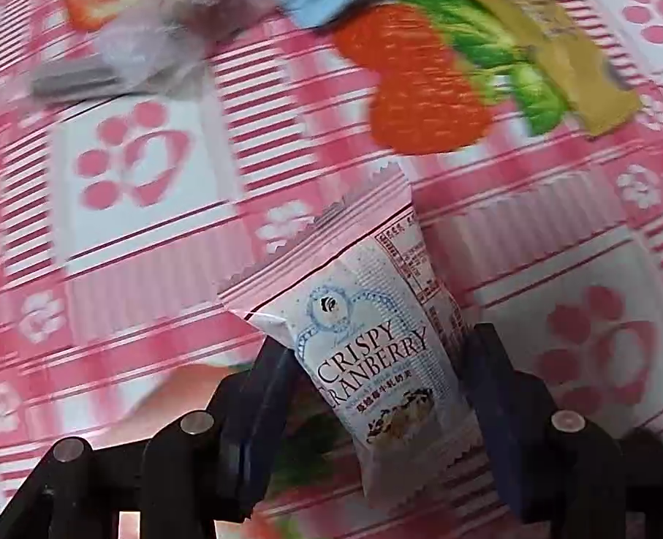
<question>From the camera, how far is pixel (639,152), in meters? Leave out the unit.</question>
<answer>0.143</answer>
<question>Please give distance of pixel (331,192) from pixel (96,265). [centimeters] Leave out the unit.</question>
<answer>8.5</answer>
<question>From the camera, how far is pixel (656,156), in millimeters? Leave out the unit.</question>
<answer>142</answer>
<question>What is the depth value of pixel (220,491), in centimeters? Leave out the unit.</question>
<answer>6.9</answer>
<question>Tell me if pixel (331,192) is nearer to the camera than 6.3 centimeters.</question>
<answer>no</answer>
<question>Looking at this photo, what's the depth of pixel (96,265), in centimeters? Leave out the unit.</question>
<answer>14.0</answer>
